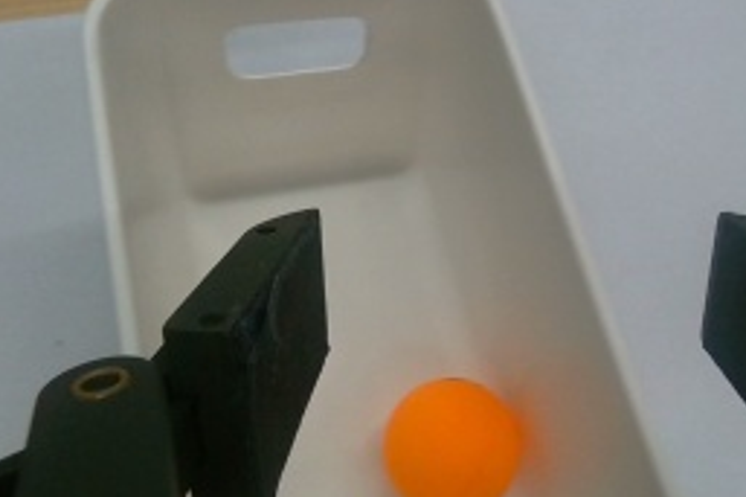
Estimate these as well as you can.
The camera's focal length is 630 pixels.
The orange ball seen at (454,428): how wide? 4.1 cm, roughly.
What's the z-distance of the orange ball seen at (454,428) from the camera? I'd estimate 19.6 cm.
Estimate the camera's range to the white bin seen at (396,140). 22.9 cm.
